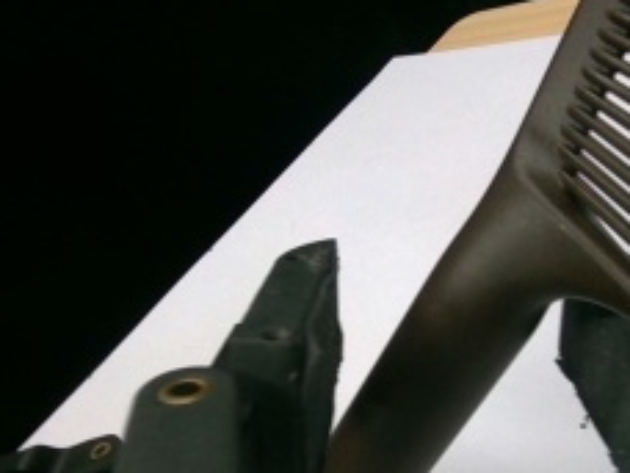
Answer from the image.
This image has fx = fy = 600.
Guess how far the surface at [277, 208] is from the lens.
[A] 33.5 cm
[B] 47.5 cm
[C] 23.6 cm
[B]

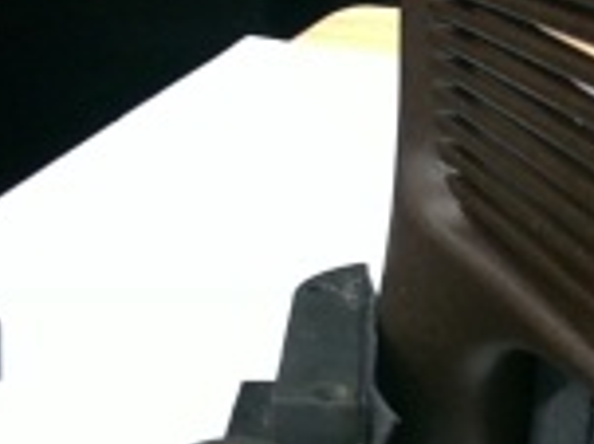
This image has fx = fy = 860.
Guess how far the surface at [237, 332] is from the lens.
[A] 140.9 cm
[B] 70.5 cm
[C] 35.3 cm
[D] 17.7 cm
[C]

